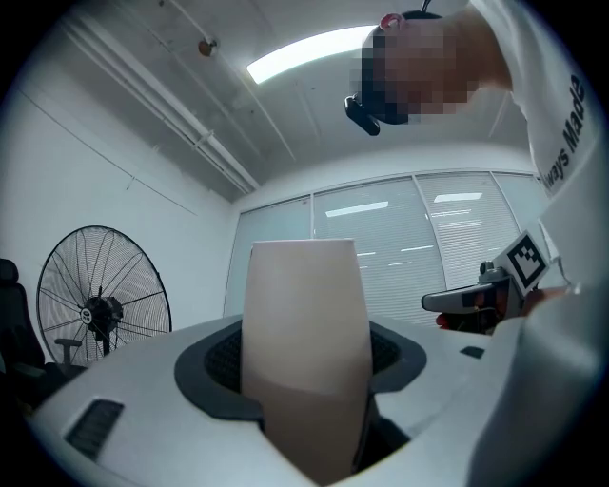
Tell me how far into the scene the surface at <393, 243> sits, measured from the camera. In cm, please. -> Around 114.4cm
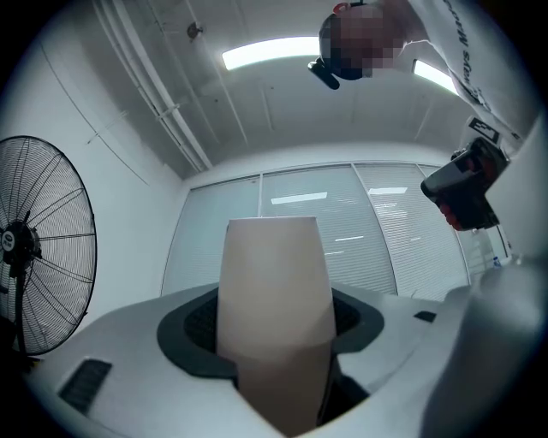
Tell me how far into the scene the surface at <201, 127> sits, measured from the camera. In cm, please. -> Around 201.7cm
